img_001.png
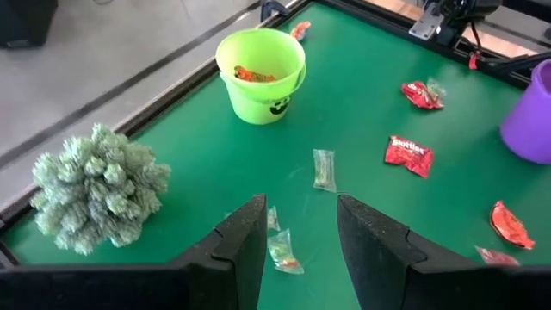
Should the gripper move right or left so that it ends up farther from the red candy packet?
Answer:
Left.
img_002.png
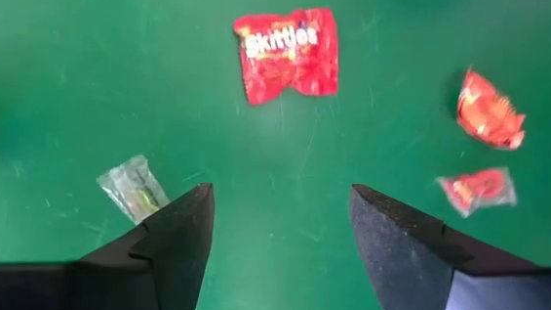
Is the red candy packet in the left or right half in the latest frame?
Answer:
Right.
